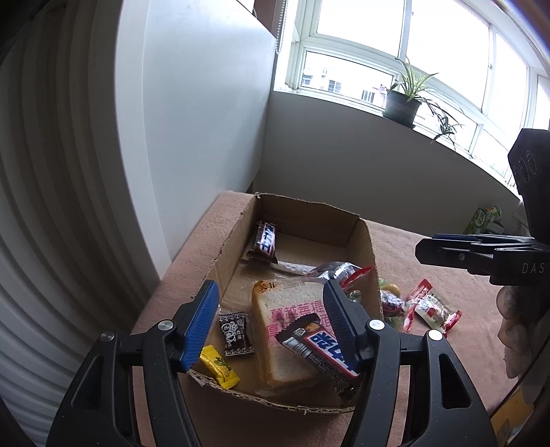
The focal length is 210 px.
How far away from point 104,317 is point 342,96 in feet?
5.20

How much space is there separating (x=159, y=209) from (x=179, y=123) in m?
0.11

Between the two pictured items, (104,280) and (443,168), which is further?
(443,168)

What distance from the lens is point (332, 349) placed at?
0.14 metres

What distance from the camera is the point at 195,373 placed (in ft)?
0.38

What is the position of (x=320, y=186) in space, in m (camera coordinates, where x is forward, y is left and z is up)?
(0.811, -0.196, 0.162)

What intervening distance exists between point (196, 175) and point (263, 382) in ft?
0.94

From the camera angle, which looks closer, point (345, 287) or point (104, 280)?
point (345, 287)

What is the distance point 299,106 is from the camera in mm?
641

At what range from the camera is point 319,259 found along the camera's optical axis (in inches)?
11.71

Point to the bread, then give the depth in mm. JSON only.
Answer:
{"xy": [276, 327], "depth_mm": 172}

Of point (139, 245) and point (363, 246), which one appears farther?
point (363, 246)

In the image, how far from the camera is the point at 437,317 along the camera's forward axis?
0.22m

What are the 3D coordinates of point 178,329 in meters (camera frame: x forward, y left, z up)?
(0.072, 0.037, -0.041)

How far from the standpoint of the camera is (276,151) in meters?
0.76

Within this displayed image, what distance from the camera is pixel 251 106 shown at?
1.586 feet

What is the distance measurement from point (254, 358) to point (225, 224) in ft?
0.72

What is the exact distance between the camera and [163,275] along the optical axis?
242 millimetres
